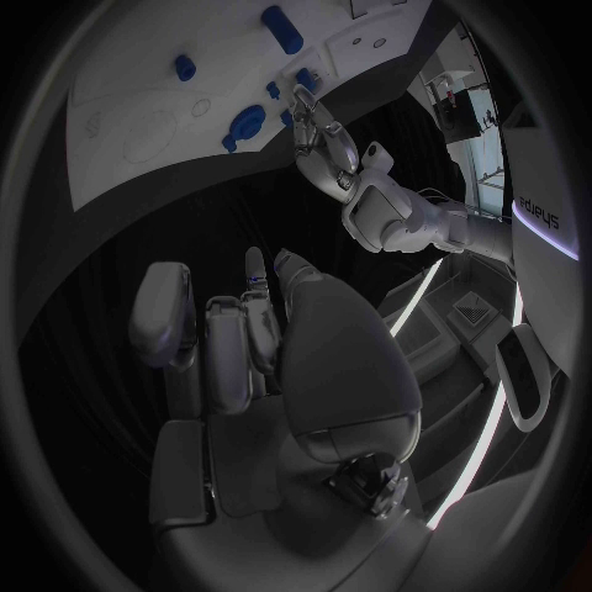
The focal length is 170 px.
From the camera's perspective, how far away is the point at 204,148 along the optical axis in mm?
205

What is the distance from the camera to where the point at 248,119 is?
0.192 meters

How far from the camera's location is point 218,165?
306 millimetres

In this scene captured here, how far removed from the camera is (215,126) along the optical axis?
6.89 inches

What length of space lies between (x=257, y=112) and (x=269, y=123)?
94mm

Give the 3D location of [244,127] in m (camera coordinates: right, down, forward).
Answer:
(-0.074, -0.211, 0.204)

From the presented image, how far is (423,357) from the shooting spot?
173.6 centimetres

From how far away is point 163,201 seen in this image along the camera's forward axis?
25.3 centimetres

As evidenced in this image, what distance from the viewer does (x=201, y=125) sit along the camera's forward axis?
154 mm

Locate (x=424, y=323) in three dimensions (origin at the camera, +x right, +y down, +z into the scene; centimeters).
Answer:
(194.0, 33.3, 196.5)

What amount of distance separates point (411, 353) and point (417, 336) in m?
0.247

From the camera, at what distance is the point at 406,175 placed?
940mm

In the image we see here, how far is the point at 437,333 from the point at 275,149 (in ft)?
8.642

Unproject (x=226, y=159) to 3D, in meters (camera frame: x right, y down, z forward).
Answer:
(-0.144, -0.238, 0.302)

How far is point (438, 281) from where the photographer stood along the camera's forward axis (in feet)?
7.353
